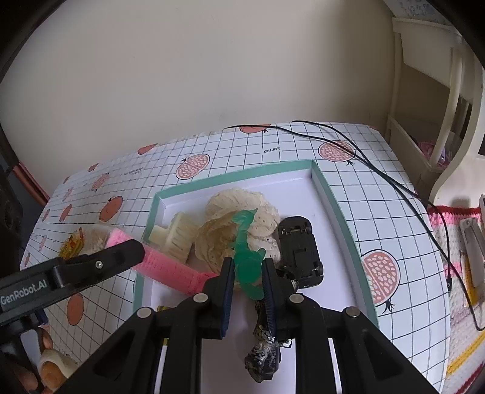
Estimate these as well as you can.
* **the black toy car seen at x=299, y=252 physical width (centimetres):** 3.6
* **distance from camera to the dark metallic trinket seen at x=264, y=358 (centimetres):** 11.2
